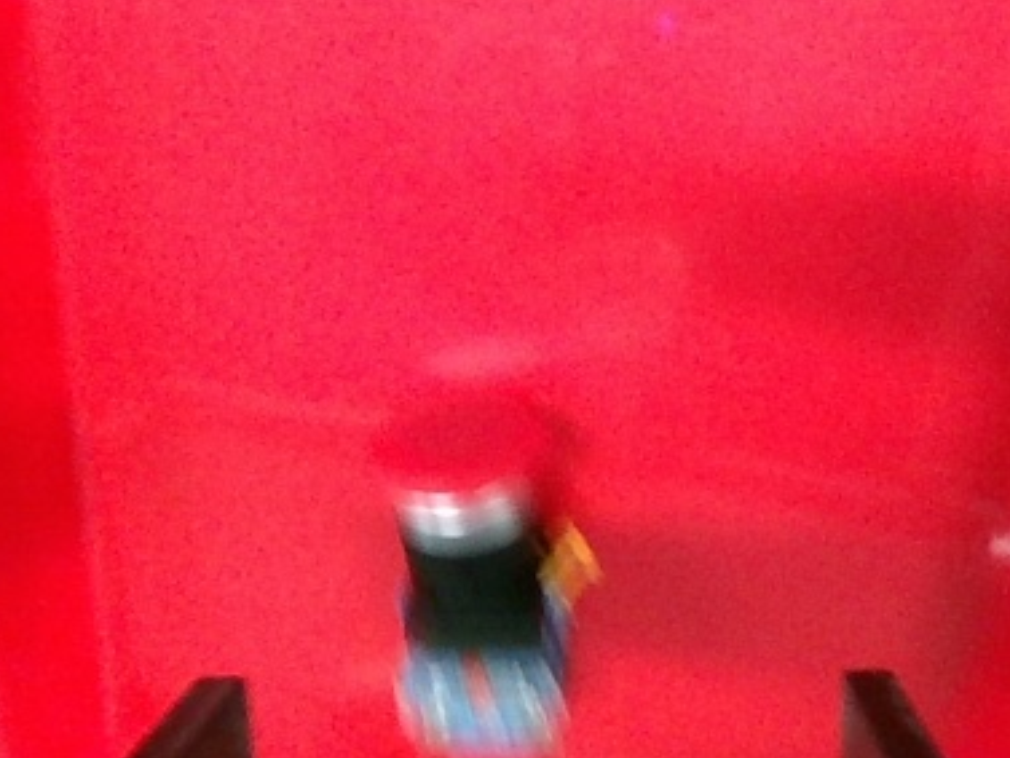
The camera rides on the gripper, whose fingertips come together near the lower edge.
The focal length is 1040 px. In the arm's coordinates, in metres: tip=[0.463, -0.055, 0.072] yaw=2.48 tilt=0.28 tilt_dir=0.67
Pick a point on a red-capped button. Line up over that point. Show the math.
Red-capped button: pixel (480, 595)
Spot straight below the gripper: (592, 509)
Gap right in the picture: about -0.022 m
Gap up in the picture: about -0.008 m
Picture right, in the arm's axes = (cos(yaw), sin(yaw)) = (cos(2.48), sin(2.48)) = (-0.789, 0.614)
Picture up, in the arm's axes = (-sin(yaw), cos(yaw)) = (-0.614, -0.789)
Move = gap right * picture right + gap up * picture up = -0.022 * (-0.789, 0.614) + (-0.008) * (-0.614, -0.789) = (0.022, -0.007) m
Target = tip + move = (0.463, -0.055) + (0.022, -0.007) = (0.485, -0.062) m
Length of the move = sqrt(0.022^2 + (-0.007)^2) = 0.023 m
Lined up before the move (within 0.02 m)? 0.023 >= 0.02, so no
